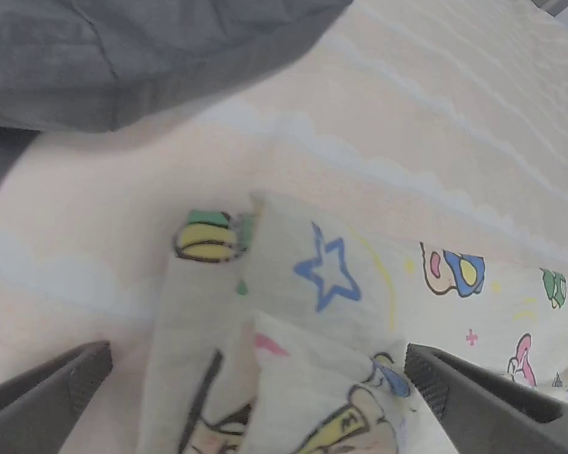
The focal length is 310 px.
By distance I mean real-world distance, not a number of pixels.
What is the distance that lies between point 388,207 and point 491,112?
0.644 ft

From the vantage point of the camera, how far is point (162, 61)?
0.247ft

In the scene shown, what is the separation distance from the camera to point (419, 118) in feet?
0.582

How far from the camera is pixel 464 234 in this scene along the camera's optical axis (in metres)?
0.162

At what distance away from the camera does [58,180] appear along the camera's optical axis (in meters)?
0.083

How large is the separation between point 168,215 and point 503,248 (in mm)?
197

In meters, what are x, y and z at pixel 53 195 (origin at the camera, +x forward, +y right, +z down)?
(0.081, -0.071, -0.009)

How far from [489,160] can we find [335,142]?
0.146m

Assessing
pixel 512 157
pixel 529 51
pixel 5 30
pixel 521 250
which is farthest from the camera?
pixel 529 51

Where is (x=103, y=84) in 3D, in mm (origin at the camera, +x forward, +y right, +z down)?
(63, -43, -34)

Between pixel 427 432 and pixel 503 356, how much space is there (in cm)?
7.2

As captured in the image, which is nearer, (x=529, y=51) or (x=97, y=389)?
(x=97, y=389)

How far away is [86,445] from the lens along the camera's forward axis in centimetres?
6.7

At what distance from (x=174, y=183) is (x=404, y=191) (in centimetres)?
10.8

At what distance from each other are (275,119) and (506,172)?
20.0cm

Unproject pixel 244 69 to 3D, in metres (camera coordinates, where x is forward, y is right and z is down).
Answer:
(0.114, -0.015, -0.063)

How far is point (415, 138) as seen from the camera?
0.551ft

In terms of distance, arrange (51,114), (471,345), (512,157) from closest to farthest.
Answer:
(51,114) < (471,345) < (512,157)

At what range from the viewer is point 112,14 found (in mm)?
62

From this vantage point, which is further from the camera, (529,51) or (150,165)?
(529,51)

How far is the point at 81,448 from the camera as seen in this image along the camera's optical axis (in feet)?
0.218

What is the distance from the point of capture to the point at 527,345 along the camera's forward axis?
0.160m
